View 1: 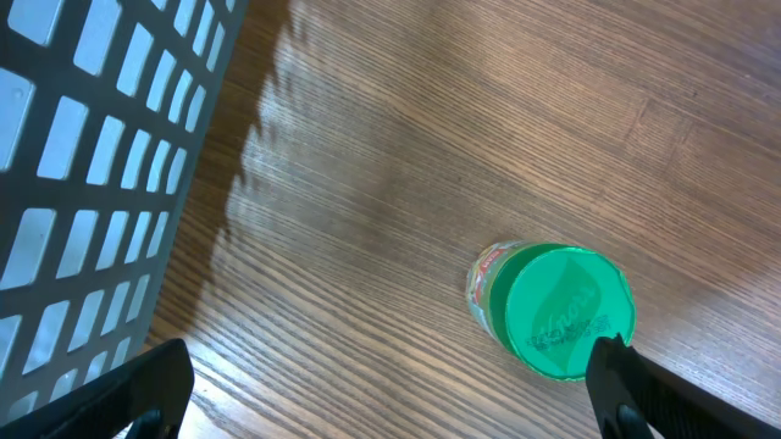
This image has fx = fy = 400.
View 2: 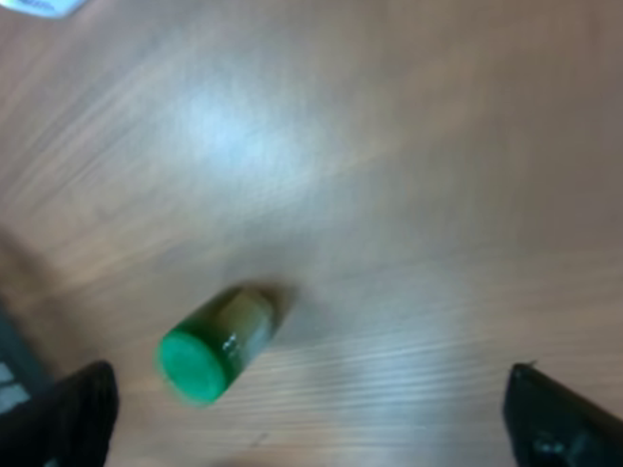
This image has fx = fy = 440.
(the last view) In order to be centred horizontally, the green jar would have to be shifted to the right.
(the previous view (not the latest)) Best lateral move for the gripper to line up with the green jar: right.
